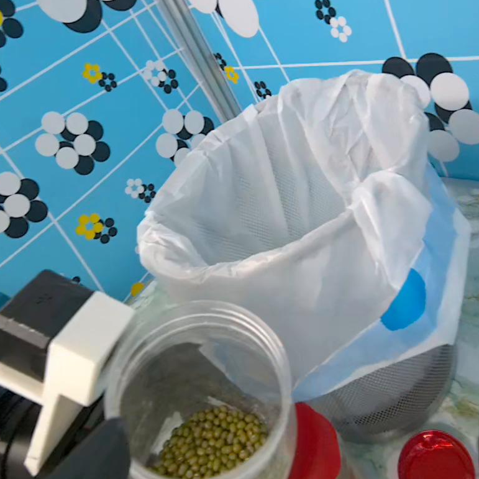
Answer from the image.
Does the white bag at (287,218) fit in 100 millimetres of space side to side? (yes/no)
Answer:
no
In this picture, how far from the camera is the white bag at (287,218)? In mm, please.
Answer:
Around 474 millimetres.
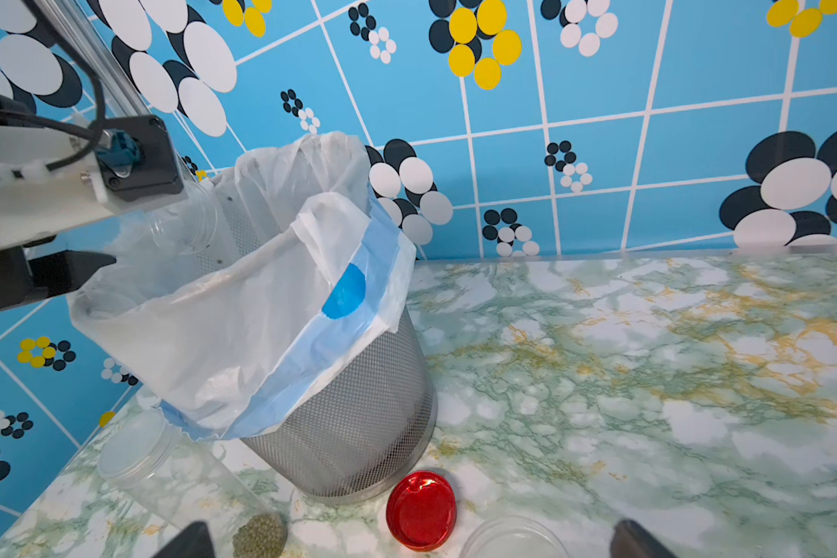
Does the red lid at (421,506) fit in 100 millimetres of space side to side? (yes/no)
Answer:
yes
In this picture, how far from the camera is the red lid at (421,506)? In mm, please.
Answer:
Around 380 millimetres.
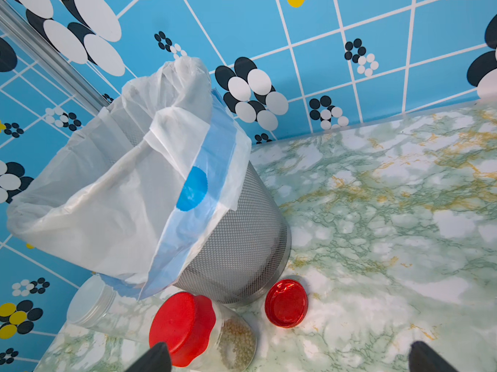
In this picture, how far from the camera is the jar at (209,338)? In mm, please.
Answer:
Around 270 millimetres.
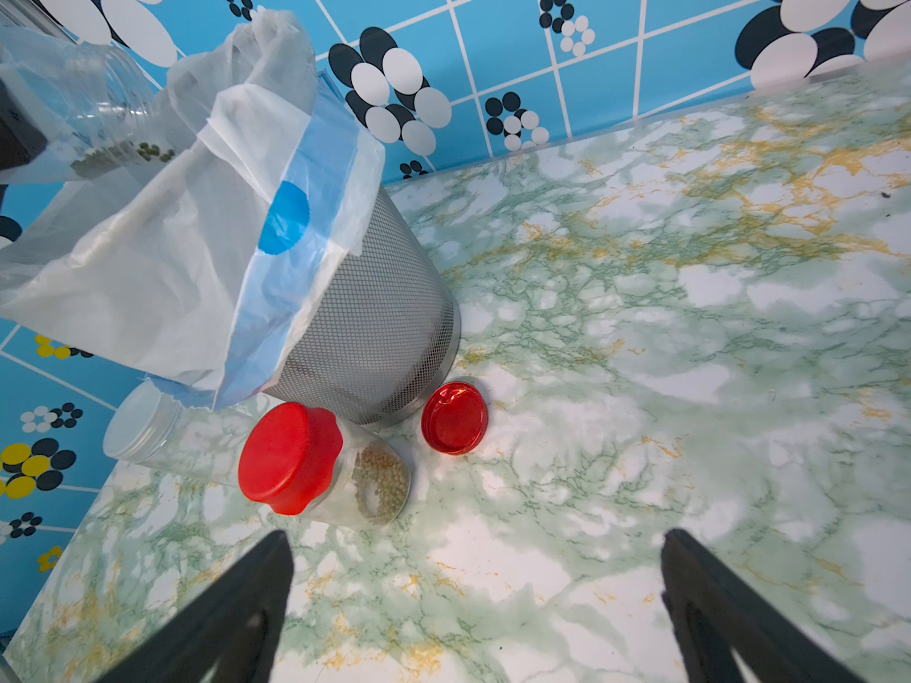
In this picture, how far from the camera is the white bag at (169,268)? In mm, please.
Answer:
Around 191 millimetres.
